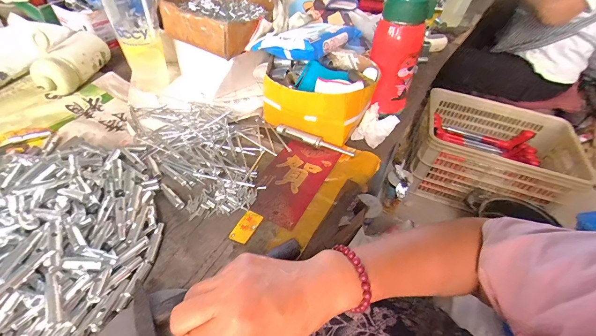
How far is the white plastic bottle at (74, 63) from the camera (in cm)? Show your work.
Edge pixels: (37, 86), (102, 39)
Real size across the view ≈ 14.8 cm
Size in pixels = √((102 - 37)² + (86 - 39)²) = 80 px
Focal length ≈ 290 px
Distance = focal length · real size / size in pixels = 290 · 14.8 / 80 = 53.6 cm
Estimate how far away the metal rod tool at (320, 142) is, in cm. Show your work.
Edge pixels: (276, 128), (354, 155)
Real size across the view ≈ 13.5 cm
Size in pixels = √((354 - 276)² + (155 - 128)²) = 83 px
Distance = focal length · real size / size in pixels = 290 · 13.5 / 83 = 47.2 cm
